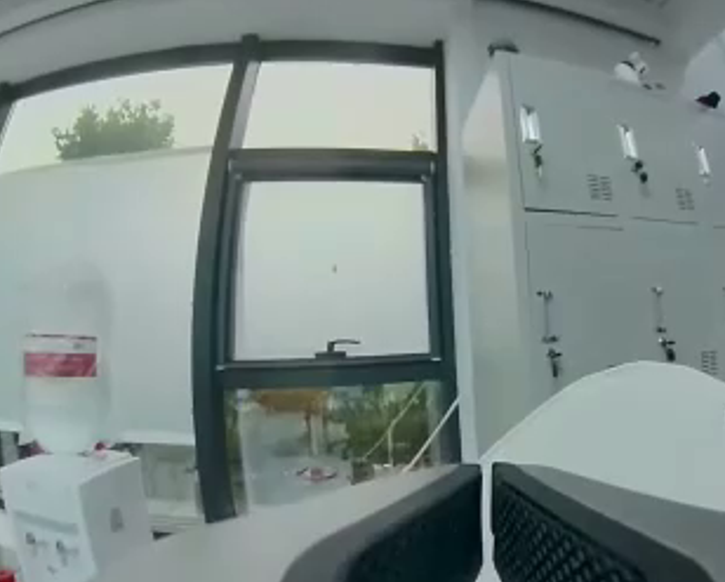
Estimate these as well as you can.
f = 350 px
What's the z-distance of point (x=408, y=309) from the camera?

about 57 inches

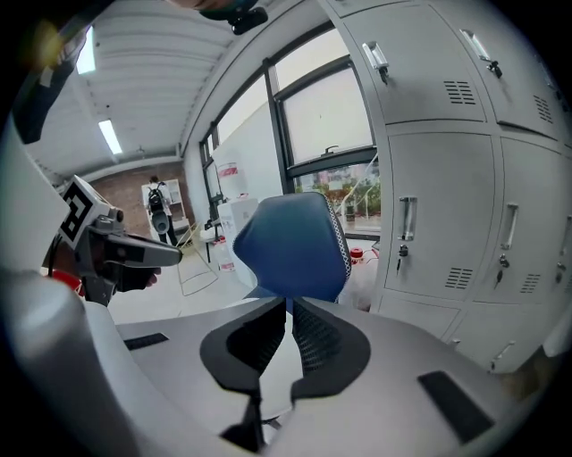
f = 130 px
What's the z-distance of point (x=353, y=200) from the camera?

about 44 inches

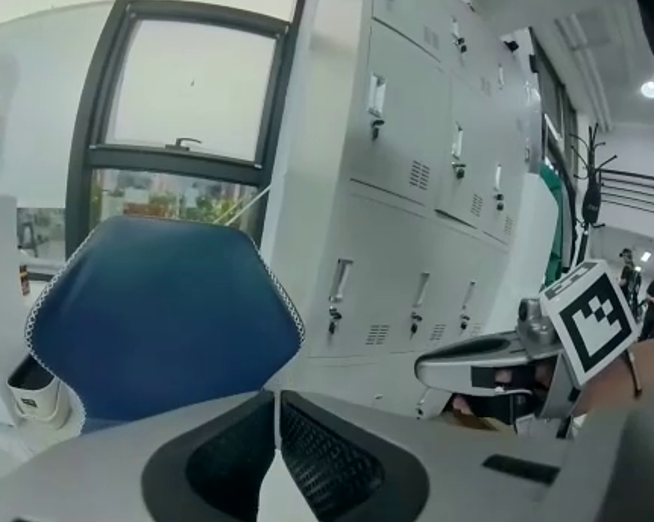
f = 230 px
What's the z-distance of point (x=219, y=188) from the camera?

about 43 inches

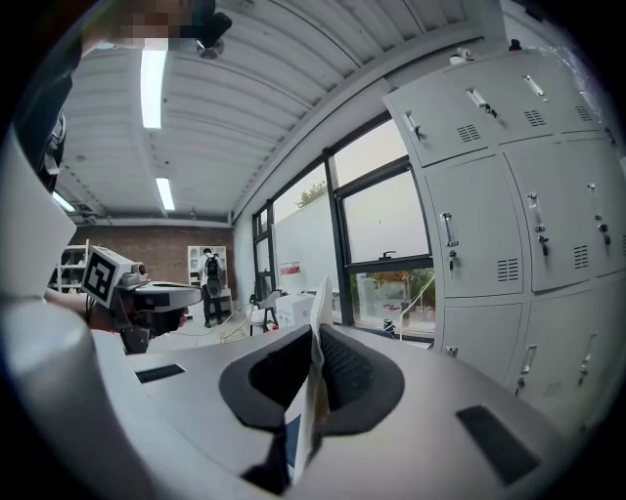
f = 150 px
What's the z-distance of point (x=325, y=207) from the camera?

about 74 inches

